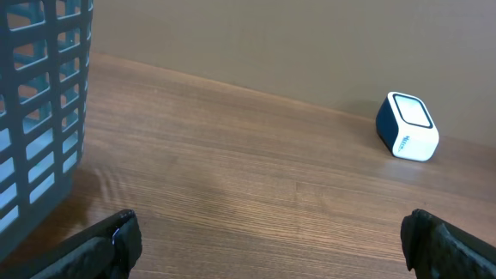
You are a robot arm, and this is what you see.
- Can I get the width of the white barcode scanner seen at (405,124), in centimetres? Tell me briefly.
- The white barcode scanner seen at (405,124) has a width of 12.1 cm.
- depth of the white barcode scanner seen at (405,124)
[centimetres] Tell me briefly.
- In camera coordinates, the white barcode scanner seen at (405,124) has a depth of 51.5 cm.
